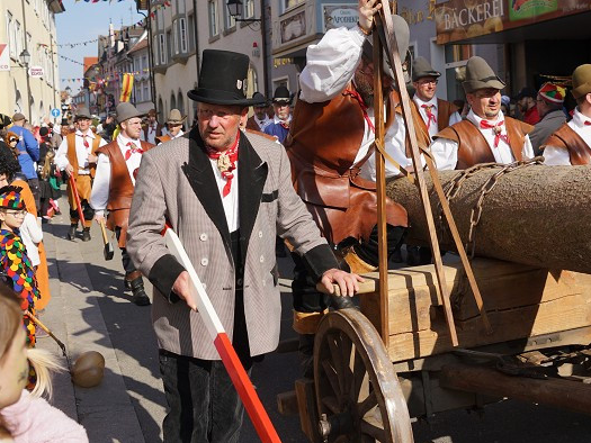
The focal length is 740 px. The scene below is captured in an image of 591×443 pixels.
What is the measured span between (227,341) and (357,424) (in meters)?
0.79

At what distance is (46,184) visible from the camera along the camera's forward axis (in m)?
13.4

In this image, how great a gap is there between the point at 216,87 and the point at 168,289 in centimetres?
81

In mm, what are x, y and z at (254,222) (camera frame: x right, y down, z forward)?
(-161, -2, 2942)

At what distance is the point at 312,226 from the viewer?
310 centimetres

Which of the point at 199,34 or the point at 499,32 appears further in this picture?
the point at 199,34

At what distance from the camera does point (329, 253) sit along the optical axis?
298 cm

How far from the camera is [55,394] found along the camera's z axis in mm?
4568

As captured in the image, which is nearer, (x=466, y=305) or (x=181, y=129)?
(x=466, y=305)

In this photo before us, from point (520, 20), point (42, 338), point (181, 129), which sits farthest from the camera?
point (181, 129)

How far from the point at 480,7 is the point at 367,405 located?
8.59 m

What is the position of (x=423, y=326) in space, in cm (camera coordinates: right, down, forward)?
(50, 40, 291)

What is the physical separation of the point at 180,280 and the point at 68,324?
4.06 m

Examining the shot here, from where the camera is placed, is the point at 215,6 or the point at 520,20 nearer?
the point at 520,20

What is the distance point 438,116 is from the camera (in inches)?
207

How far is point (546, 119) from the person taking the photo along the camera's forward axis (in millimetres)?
5667

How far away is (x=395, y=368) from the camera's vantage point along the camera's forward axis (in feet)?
9.61

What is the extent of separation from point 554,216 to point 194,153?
1.37 m

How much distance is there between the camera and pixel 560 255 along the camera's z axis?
2.60 metres

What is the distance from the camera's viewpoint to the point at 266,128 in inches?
478

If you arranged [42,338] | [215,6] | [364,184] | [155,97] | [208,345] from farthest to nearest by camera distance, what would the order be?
[155,97] → [215,6] → [42,338] → [364,184] → [208,345]

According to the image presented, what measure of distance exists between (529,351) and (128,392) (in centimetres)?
263

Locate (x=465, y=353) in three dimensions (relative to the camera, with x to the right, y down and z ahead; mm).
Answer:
(660, 507, 2909)
